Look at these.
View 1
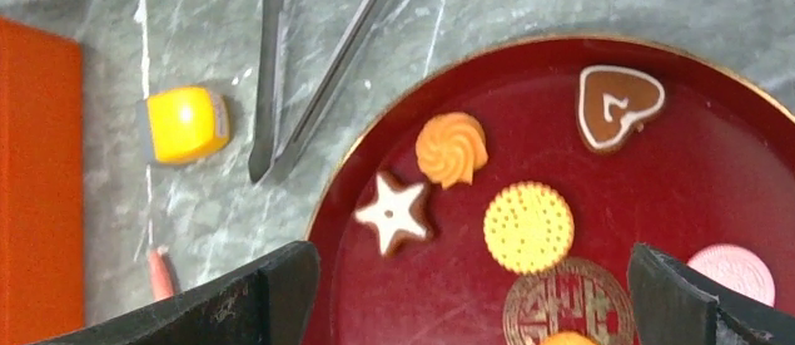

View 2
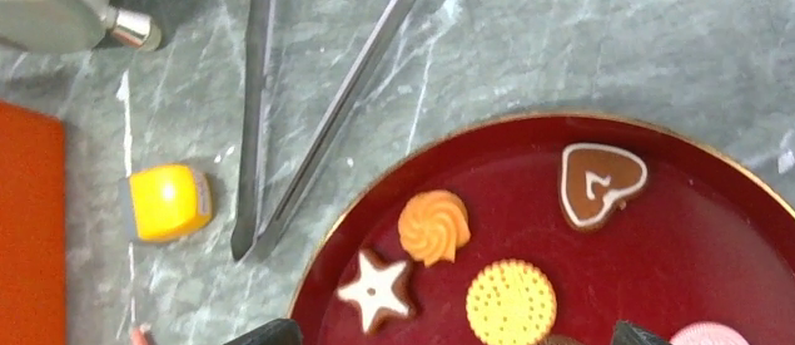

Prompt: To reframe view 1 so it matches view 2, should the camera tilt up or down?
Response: Up.

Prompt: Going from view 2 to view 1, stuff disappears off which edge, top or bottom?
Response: Top.

